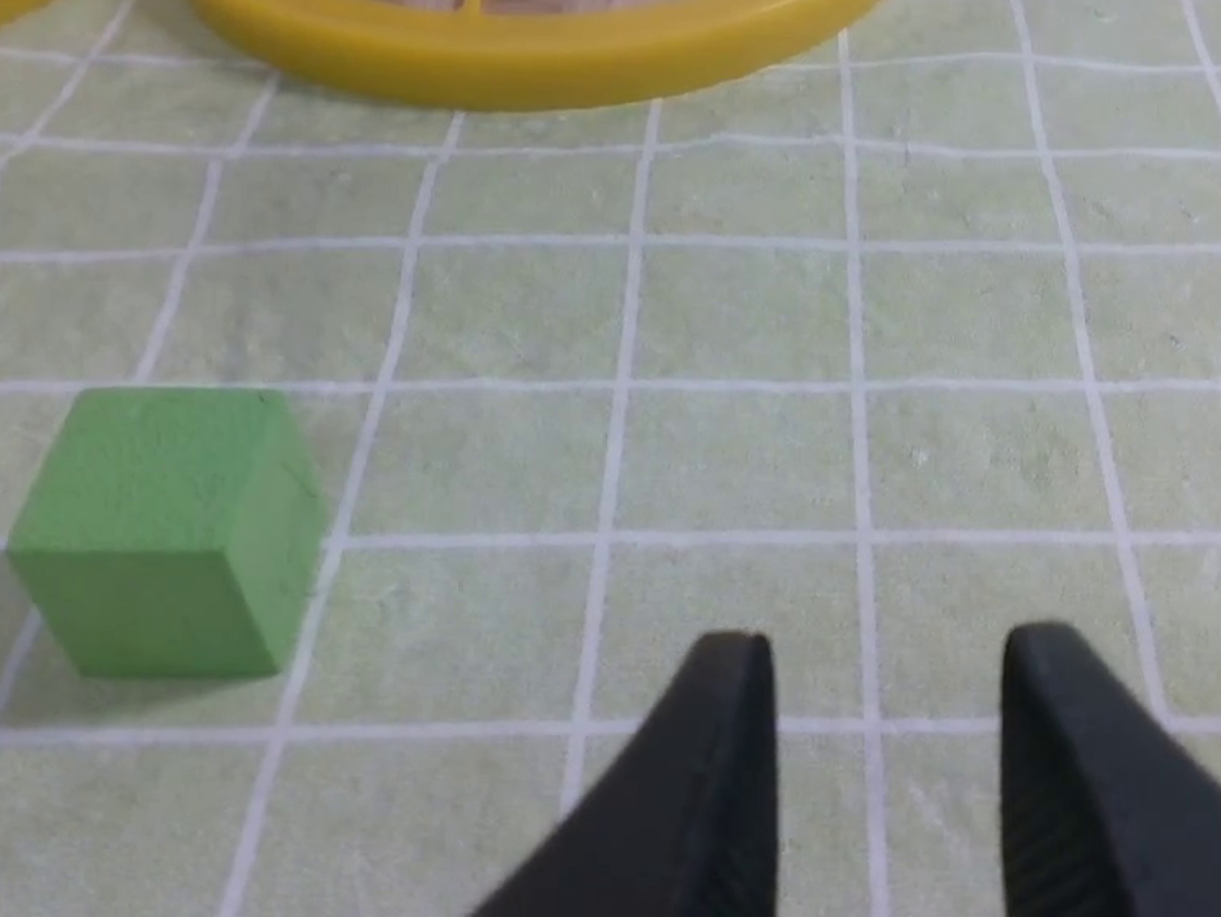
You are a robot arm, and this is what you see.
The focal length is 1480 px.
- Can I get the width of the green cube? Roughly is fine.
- About 0.05 metres.
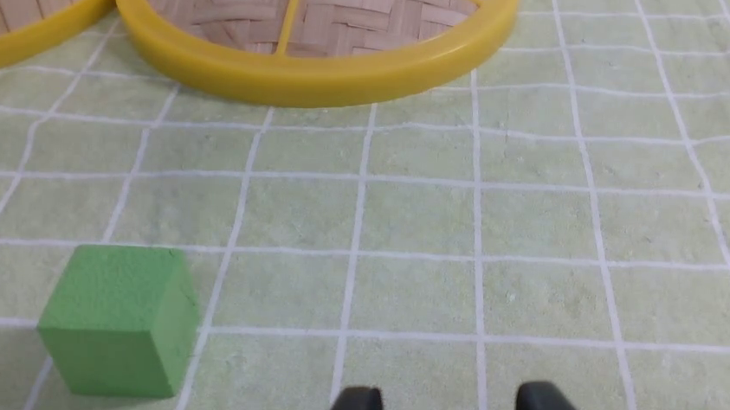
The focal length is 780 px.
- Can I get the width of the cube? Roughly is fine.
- About 0.05 metres.
